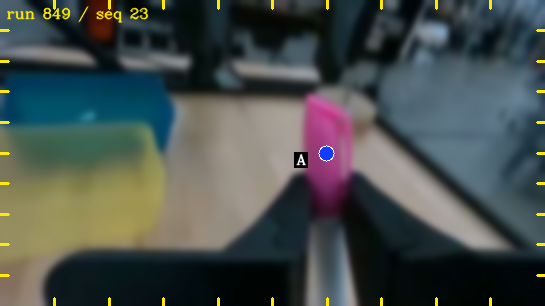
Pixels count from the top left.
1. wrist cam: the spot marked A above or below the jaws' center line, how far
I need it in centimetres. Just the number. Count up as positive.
1.8
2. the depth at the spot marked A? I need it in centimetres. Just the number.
9.1
